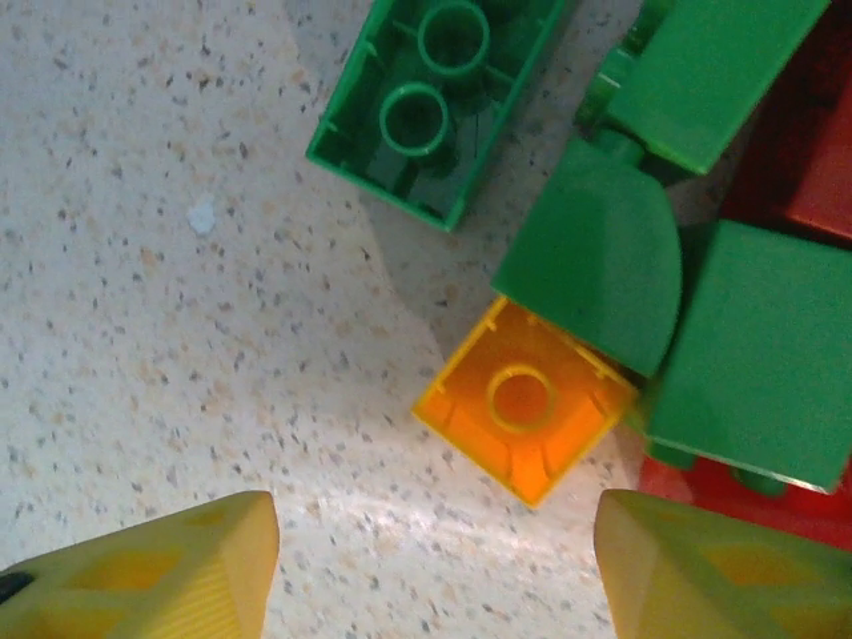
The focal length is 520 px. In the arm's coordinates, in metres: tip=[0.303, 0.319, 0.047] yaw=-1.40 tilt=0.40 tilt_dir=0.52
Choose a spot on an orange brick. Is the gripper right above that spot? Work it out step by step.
Orange brick: pixel (522, 401)
Spot straight below the gripper: (456, 455)
Error right in the picture ~ 0.015 m
Error up in the picture ~ 0.019 m
Picture right, in the arm's axes = (cos(yaw), sin(yaw)) = (cos(-1.40), sin(-1.40)) = (0.170, -0.985)
Picture up, in the arm's axes = (-sin(yaw), cos(yaw)) = (0.985, 0.170)
Move = error right * picture right + error up * picture up = 0.015 * (0.170, -0.985) + 0.019 * (0.985, 0.170) = (0.021, -0.012) m
Goal = tip + move = (0.303, 0.319) + (0.021, -0.012) = (0.324, 0.307) m
Distance to move = sqrt(0.021**2 + (-0.012)**2) = 0.024 m
Lined up (within 0.02 m)? 0.024 >= 0.02, so no
